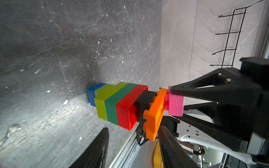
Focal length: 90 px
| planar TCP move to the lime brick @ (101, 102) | 1.7 in left, 0.3 in up |
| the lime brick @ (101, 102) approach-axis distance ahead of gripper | 1.5 in |
